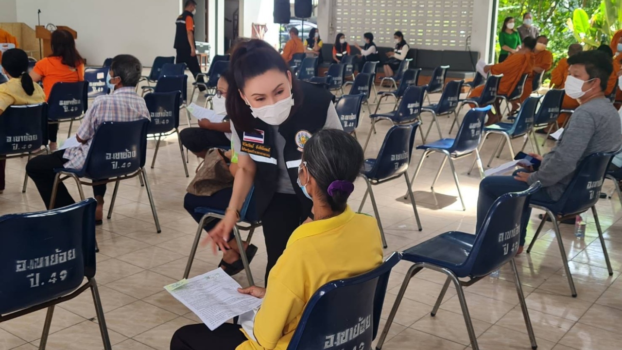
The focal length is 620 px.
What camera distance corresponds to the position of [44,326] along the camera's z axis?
2561mm

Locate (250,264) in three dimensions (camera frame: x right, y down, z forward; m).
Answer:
(-0.37, 0.54, 3.79)

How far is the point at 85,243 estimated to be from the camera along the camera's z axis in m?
2.32

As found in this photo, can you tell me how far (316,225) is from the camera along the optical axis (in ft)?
5.48

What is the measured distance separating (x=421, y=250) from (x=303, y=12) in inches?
508

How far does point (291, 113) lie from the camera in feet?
8.01

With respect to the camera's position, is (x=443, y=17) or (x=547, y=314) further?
(x=443, y=17)

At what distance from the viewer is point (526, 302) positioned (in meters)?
3.31

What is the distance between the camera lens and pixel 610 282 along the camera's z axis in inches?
142

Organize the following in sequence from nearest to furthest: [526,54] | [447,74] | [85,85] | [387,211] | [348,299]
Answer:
[348,299], [387,211], [85,85], [526,54], [447,74]

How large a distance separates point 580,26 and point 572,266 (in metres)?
9.37

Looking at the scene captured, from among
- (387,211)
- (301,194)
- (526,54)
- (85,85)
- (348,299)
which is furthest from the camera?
(526,54)

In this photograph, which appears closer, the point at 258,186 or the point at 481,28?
the point at 258,186

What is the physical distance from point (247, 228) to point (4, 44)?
7.79m

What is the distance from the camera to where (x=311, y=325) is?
5.26ft

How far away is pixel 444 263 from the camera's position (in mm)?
2553

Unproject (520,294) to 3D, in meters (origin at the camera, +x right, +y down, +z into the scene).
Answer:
(0.93, 0.54, 2.78)

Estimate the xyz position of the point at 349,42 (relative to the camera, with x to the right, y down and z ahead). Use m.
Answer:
(1.00, -3.43, 16.08)

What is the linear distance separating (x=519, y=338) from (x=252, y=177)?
1472 mm

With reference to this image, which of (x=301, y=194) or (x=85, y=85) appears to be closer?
(x=301, y=194)

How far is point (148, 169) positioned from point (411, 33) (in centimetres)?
1060

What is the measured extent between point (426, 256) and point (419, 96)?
4438 millimetres

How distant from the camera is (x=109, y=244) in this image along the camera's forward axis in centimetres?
397
